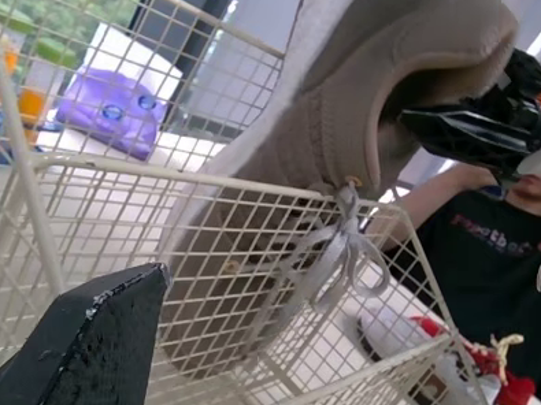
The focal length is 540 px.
Operator: Please report the distance between the lens and the point at (133, 304). In inches, please. Roughly is fine.
Robot: around 3 inches
Operator: please estimate depth for the point at (103, 320)
In inches, please. Roughly is fine.
Robot: around 3 inches
Operator: Compared with the point at (418, 41), is the point at (525, 107) farther from the camera?
Robot: yep
Operator: Pick the nearer of the point at (530, 148) and the point at (95, 357).
Robot: the point at (95, 357)
Operator: What is the distance between the camera and the point at (381, 367) (inches)? Roughly is fine.
Robot: around 9 inches
Operator: Please determine how far apart the point at (418, 41) and the point at (530, 148) are. In inches, please. Roughly is fine.
Robot: around 4 inches
